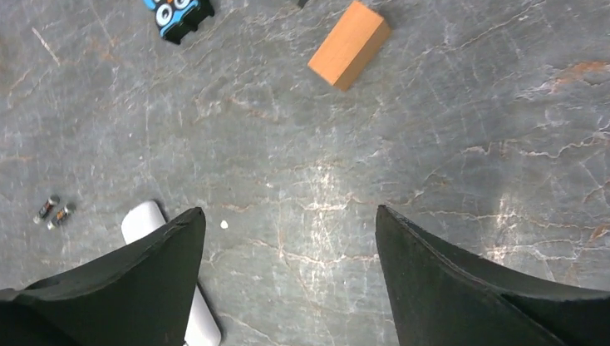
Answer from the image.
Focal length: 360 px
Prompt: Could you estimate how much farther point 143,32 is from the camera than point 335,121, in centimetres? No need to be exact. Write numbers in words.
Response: seven centimetres

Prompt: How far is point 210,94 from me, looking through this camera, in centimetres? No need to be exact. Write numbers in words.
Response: thirty centimetres

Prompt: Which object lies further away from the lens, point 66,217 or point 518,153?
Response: point 66,217

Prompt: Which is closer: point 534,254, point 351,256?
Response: point 534,254

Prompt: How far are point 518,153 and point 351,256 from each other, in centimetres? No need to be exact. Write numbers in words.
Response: twelve centimetres

